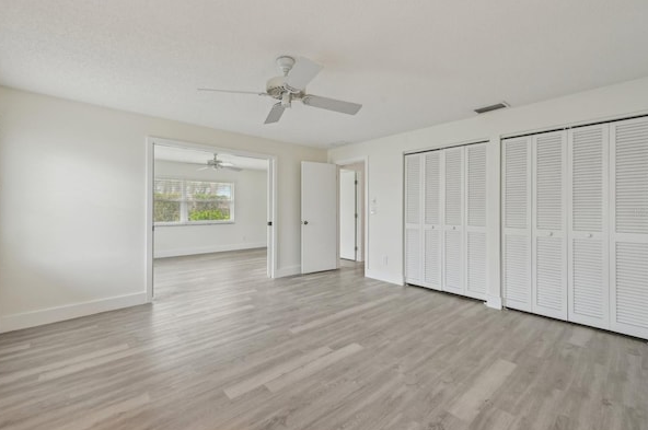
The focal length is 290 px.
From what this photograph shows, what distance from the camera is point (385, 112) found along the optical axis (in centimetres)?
353

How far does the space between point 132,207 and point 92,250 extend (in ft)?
2.07

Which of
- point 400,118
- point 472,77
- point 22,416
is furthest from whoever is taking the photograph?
point 400,118

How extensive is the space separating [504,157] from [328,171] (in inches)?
113

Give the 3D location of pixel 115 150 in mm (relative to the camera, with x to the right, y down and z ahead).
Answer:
(-2482, -767, 3370)

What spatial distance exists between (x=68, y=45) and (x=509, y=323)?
15.1ft

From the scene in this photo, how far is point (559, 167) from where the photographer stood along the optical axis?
123 inches

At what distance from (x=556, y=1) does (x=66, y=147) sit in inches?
173

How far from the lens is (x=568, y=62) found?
235 centimetres

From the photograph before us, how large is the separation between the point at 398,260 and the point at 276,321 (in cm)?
230

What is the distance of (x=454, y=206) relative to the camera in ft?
13.0

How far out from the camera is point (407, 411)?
5.75 ft

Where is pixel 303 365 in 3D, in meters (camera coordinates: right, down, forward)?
(-0.16, 1.17, 2.23)

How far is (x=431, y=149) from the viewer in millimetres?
4201

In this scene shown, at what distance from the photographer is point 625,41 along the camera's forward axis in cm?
206

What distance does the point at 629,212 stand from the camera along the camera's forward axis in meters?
2.75

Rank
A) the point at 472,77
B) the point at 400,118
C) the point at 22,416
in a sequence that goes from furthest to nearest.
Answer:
the point at 400,118 → the point at 472,77 → the point at 22,416

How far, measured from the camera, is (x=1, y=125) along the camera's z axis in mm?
2721

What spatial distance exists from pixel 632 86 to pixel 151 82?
4439 mm

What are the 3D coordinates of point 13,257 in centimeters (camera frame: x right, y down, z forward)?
(-309, 43, 281)

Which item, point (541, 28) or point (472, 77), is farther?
point (472, 77)

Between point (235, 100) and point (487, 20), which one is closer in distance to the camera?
point (487, 20)

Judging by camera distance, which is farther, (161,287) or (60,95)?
(161,287)
